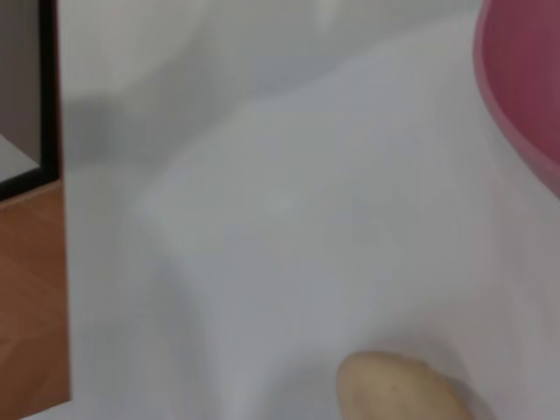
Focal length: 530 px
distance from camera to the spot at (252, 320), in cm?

28.4 cm.

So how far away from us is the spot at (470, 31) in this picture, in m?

Its depth is about 0.330 m.

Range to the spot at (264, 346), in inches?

That's 10.8 in.

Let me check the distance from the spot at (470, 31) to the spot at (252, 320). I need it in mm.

Roughly 220 mm in a straight line.

